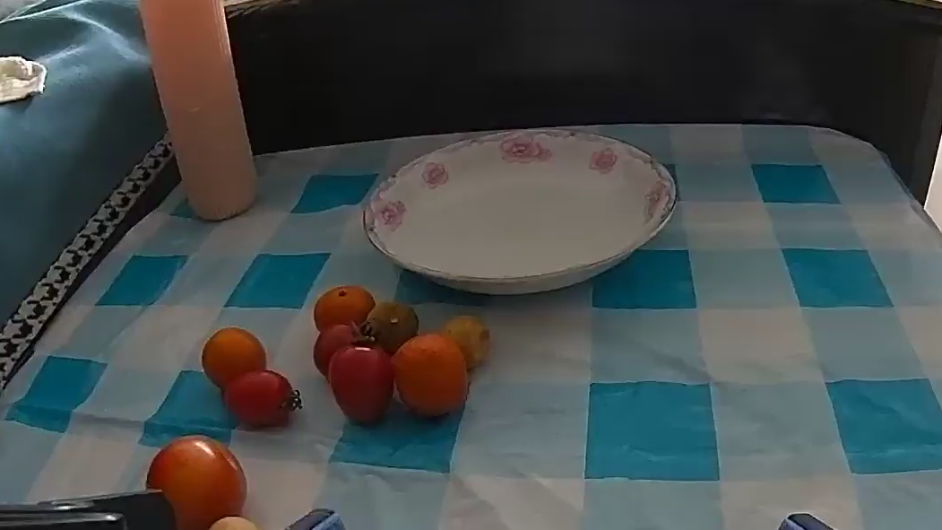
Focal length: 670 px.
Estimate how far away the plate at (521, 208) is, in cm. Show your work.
True span ≈ 17.4 cm
Opposite edges: (363, 215), (673, 209)
Span in pixels = √((673 − 363)² + (215 − 209)²) = 310 px
Depth = focal length × true span ÷ span in pixels = 670 × 17.4 ÷ 310 = 37.6 cm
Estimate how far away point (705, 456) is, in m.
0.265
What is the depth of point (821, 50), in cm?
43.1
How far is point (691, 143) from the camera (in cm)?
46.8
